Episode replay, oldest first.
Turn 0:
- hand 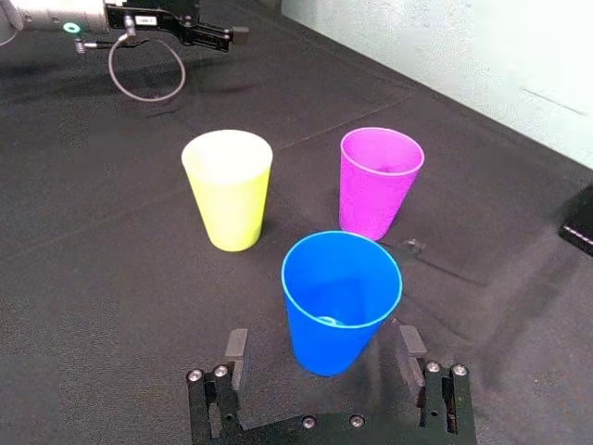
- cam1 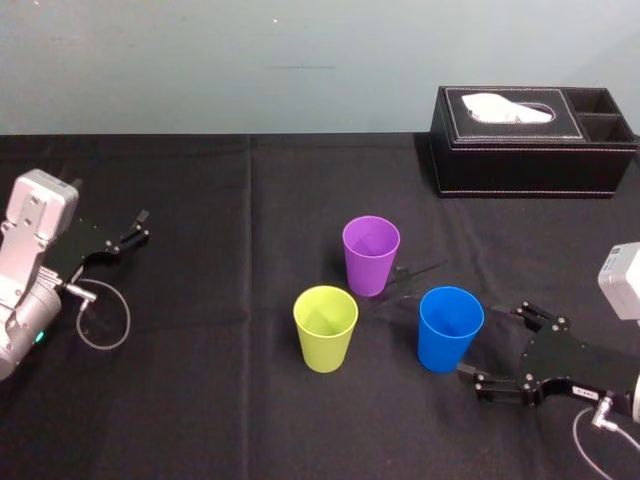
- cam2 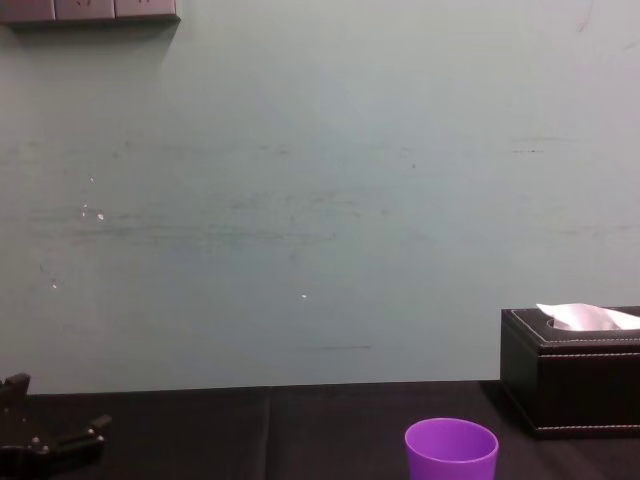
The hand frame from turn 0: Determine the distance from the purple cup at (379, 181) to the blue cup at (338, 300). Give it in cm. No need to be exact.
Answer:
9 cm.
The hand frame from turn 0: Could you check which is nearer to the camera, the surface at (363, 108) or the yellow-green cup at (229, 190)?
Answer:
The yellow-green cup at (229, 190).
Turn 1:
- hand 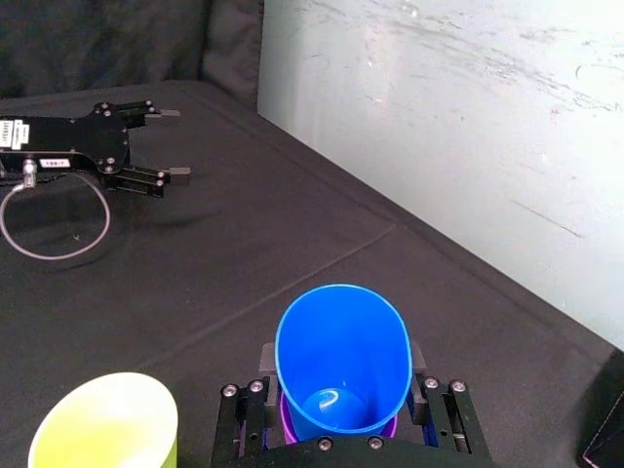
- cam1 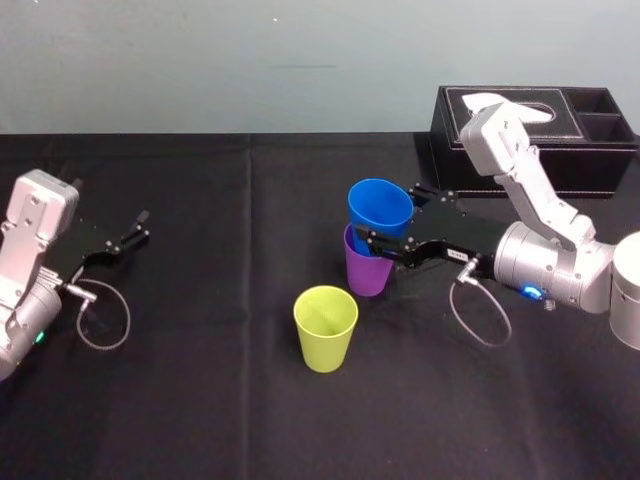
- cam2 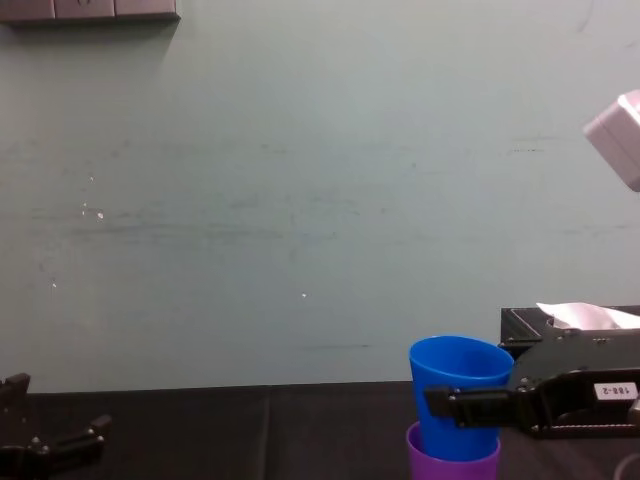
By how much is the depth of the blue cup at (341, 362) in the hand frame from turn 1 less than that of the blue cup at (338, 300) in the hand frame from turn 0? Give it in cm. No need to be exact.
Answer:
6 cm.
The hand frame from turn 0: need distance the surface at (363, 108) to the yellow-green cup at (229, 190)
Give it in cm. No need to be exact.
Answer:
31 cm.
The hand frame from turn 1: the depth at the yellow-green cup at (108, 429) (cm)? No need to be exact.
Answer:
21 cm.
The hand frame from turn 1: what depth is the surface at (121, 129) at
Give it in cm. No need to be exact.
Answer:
35 cm.
